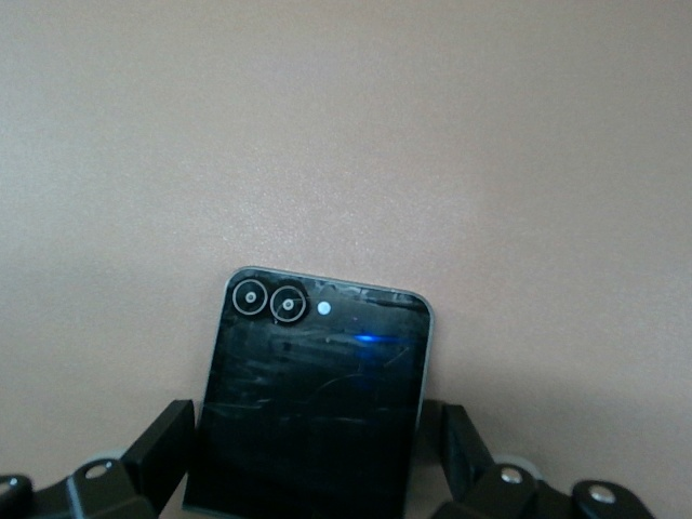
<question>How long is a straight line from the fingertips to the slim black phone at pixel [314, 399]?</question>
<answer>2.7 centimetres.</answer>
